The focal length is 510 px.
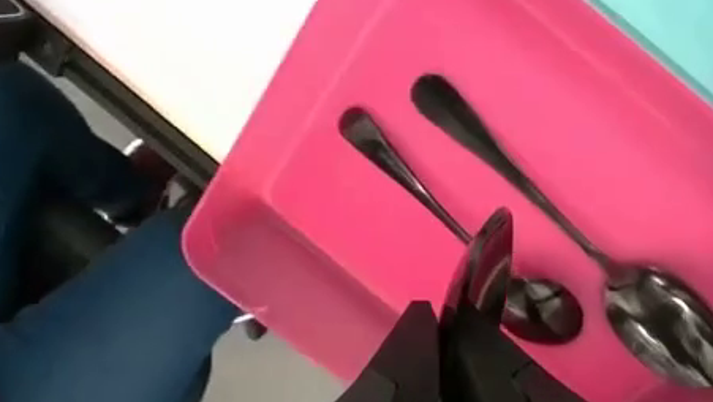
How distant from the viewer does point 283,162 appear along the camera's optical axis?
0.280 metres

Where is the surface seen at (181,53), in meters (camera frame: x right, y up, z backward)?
(-0.094, 0.079, -0.284)

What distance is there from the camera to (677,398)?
0.825 feet

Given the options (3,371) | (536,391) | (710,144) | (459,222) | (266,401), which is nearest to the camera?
(536,391)

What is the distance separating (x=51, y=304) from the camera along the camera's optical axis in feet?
1.735

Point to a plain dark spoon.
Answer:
[492, 266]

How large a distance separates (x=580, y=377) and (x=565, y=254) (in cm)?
7.7

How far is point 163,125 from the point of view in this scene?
0.986ft

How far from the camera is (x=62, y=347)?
1.645ft

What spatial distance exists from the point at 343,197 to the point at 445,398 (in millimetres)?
205

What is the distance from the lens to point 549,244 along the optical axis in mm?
259

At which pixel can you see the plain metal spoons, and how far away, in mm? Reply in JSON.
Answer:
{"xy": [637, 301], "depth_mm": 244}

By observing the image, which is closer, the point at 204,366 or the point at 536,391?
the point at 536,391

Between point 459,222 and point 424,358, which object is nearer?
point 424,358

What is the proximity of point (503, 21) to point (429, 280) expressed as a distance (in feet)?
0.458

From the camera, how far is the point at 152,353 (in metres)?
0.508

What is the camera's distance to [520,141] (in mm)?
247

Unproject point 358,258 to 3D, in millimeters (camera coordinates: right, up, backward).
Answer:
(1, -34, -295)

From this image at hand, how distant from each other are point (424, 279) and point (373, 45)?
0.128 metres
